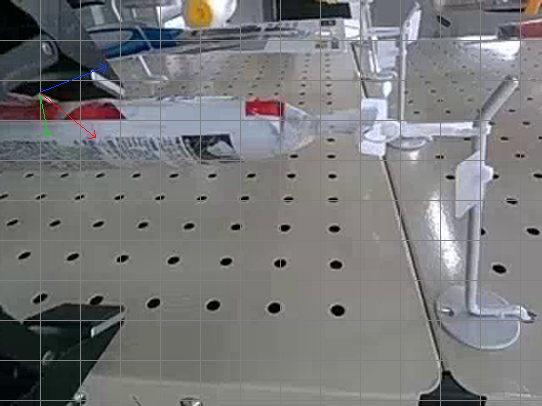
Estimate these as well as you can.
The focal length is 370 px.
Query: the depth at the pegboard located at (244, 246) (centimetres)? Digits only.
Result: 26.9
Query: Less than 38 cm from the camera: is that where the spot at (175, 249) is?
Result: yes
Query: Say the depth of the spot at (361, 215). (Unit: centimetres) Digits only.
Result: 28.7
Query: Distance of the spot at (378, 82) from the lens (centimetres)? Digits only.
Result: 53.9
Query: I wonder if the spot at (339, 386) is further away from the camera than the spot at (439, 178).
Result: no
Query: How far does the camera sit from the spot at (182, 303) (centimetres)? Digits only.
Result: 23.0
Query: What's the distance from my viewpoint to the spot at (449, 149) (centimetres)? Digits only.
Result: 36.2
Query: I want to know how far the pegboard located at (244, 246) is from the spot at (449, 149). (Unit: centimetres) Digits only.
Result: 23.6
